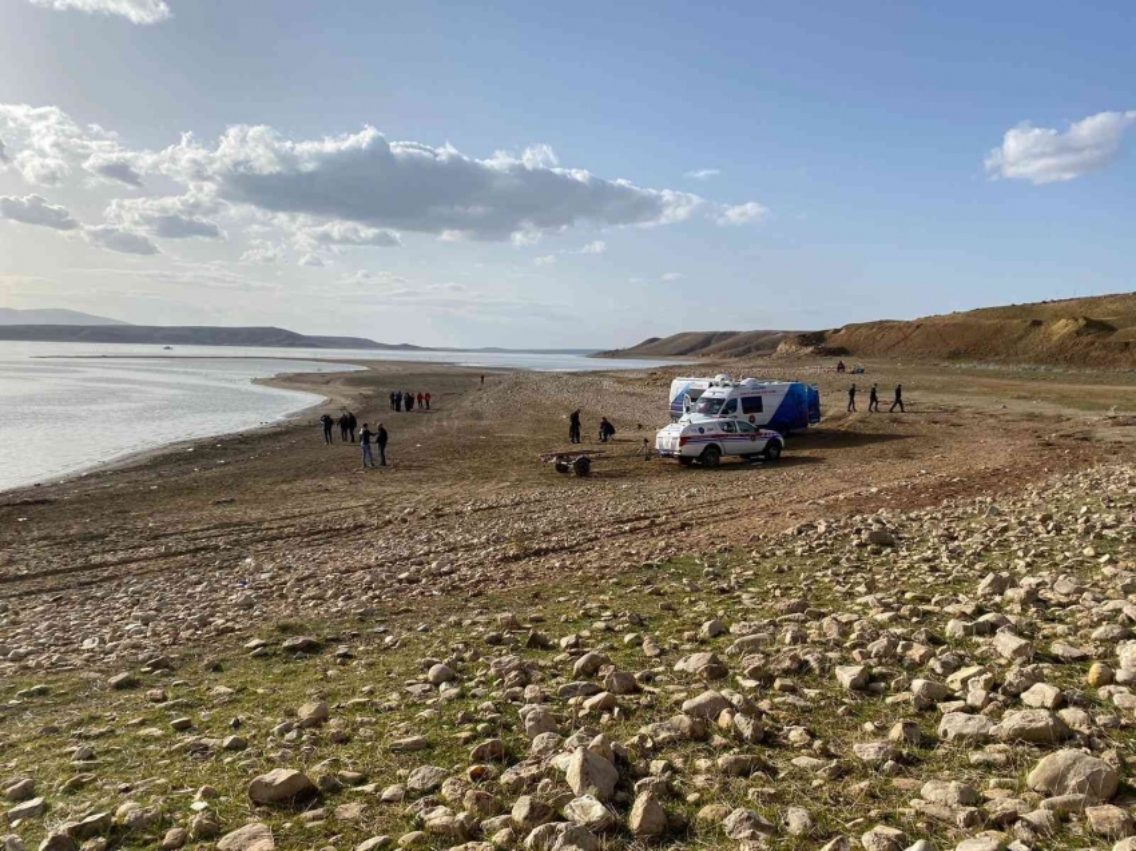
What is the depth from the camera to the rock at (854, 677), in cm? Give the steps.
Opposite edges: (836, 677), (869, 677)
Real span across the line of sight ≈ 26.8 cm
Apparent span = 869 - 836 = 33 px
Focal length ≈ 740 px
Distance from the camera = focal length · real span / apparent span = 740 · 26.8 / 33 = 601.0 cm
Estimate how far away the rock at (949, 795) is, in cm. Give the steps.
Opposite edges: (920, 792), (978, 794)
Real span across the line of sight ≈ 33.2 cm
Apparent span = √((978 - 920)² + (794 - 792)²) = 58 px
Distance from the camera = focal length · real span / apparent span = 740 · 33.2 / 58 = 423.6 cm
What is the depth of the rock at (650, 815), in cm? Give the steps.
Opposite edges: (647, 792), (647, 837)
Real span across the line of sight ≈ 25.9 cm
Apparent span = 837 - 792 = 45 px
Distance from the camera = focal length · real span / apparent span = 740 · 25.9 / 45 = 425.9 cm
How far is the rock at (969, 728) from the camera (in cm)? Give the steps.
Opposite edges: (938, 728), (994, 726)
Real span across the line of sight ≈ 37.3 cm
Apparent span = √((994 - 938)² + (728 - 726)²) = 56 px
Distance from the camera = focal length · real span / apparent span = 740 · 37.3 / 56 = 492.9 cm
